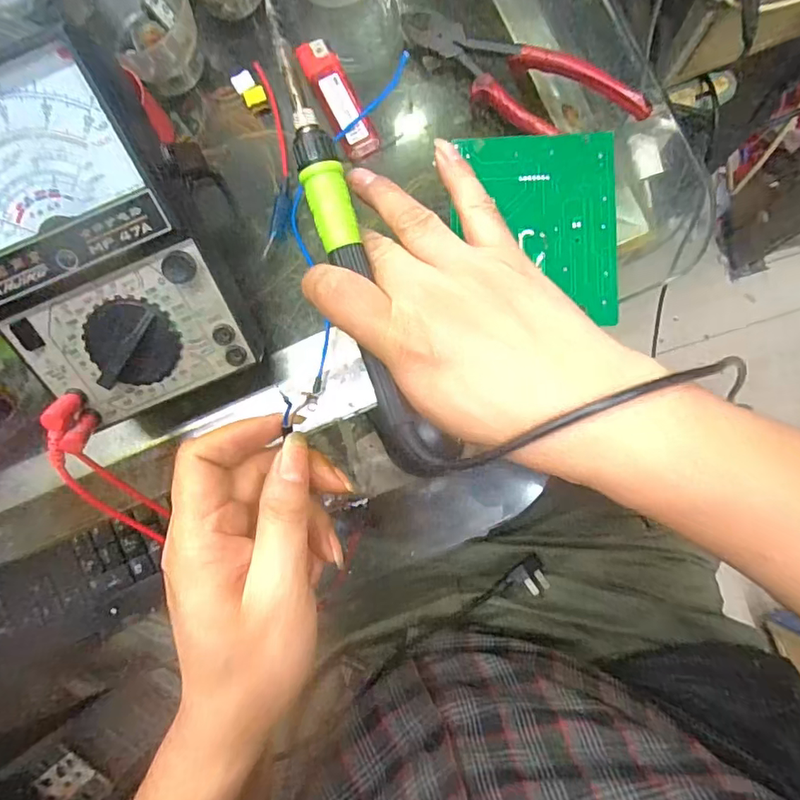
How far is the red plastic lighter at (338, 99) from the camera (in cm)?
32.7
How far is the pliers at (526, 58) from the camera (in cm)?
31.2
